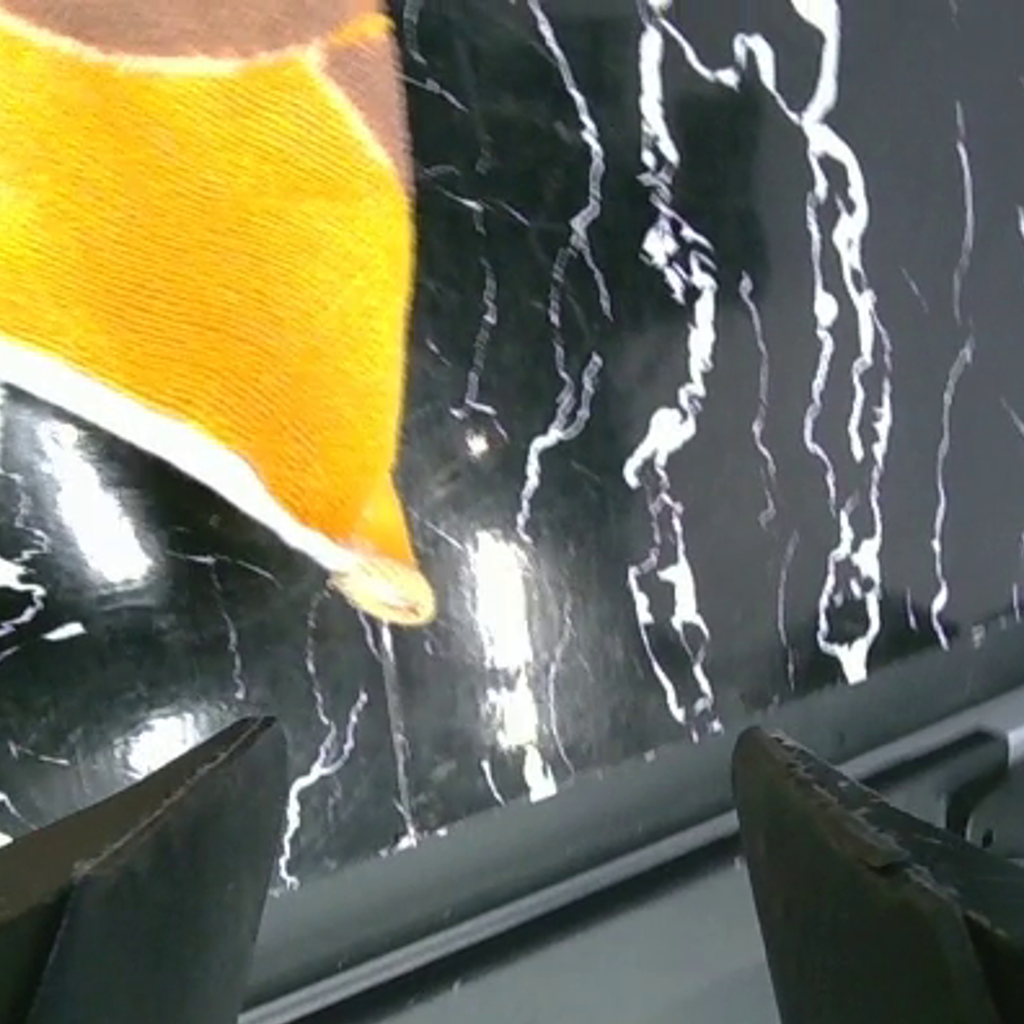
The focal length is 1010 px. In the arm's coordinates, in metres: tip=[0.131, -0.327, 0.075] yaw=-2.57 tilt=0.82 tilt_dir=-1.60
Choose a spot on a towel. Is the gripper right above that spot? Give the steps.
Towel: pixel (135, 208)
Spot straight below the gripper: (340, 662)
Error right in the image ≈ -0.038 m
Error up in the image ≈ 0.080 m
Image right, in the arm's axes = (cos(yaw), sin(yaw)) = (cos(-2.57), sin(-2.57)) = (-0.841, -0.541)
Image up, in the arm's axes = (-sin(yaw), cos(yaw)) = (0.541, -0.841)
Move = error right · image right + error up · image up = -0.038 · (-0.841, -0.541) + 0.080 · (0.541, -0.841) = (0.075, -0.047) m
Target = tip + move = (0.131, -0.327) + (0.075, -0.047) = (0.206, -0.374) m
Length of the move = √(0.075² + (-0.047)²) = 0.089 m
Lined up (within 0.02 m)? 0.089 ≥ 0.02, so no
